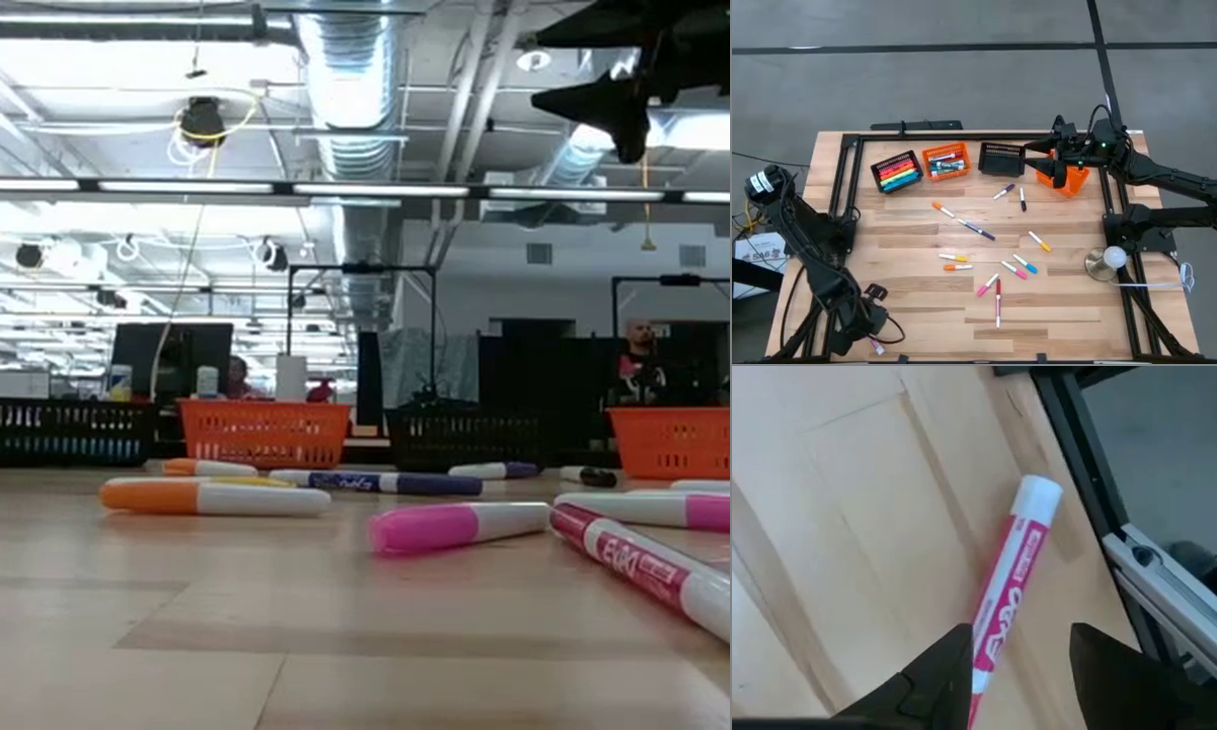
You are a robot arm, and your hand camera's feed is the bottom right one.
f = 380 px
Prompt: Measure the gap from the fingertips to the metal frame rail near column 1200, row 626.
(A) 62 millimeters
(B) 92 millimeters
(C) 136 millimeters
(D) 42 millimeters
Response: B

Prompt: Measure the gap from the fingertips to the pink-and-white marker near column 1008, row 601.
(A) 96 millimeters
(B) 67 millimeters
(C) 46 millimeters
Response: C

